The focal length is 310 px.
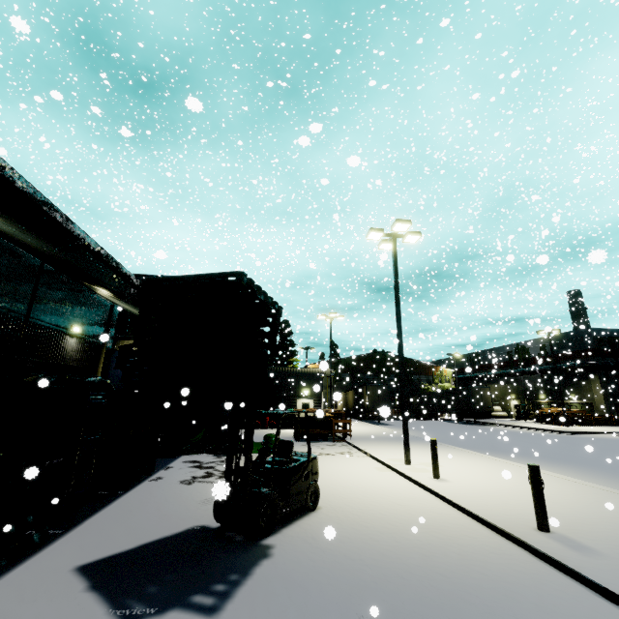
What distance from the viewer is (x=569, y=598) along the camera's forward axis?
4.18m

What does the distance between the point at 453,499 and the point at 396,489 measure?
174cm

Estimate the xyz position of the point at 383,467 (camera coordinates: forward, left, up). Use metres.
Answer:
(11.98, -2.86, -6.12)

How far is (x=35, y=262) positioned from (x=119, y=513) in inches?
444

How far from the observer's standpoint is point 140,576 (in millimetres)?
4504

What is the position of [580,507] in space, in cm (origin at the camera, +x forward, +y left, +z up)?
(739, -648, -472)

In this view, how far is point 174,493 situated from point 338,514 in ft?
14.7

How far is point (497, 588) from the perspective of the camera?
4371 millimetres

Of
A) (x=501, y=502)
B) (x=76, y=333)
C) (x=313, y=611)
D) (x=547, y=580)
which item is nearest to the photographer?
(x=313, y=611)

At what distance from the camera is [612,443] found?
21266 millimetres

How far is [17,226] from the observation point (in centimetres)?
720

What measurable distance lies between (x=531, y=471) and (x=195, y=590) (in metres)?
6.38

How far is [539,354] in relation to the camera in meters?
43.0

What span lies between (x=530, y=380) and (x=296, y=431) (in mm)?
41256

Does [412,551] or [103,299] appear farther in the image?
[103,299]

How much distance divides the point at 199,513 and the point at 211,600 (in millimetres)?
3327

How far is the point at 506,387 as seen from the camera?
48750 millimetres

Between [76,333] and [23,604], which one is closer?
[23,604]

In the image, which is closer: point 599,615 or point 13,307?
point 599,615

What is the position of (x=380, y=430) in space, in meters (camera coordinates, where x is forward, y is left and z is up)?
(24.17, -5.55, -9.48)

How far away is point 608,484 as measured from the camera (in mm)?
10633

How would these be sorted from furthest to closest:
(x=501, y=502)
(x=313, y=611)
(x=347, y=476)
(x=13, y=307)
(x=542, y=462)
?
(x=542, y=462), (x=13, y=307), (x=347, y=476), (x=501, y=502), (x=313, y=611)

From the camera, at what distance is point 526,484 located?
9383 mm
